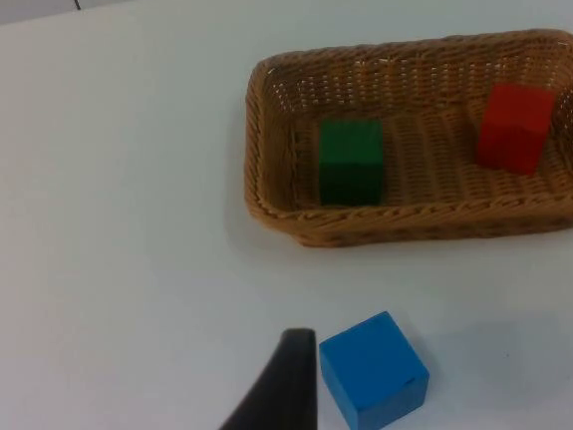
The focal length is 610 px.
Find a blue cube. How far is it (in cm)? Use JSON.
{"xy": [373, 369], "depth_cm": 36.5}
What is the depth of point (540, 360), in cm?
41.6
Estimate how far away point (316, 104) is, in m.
0.56
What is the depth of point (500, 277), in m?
0.46
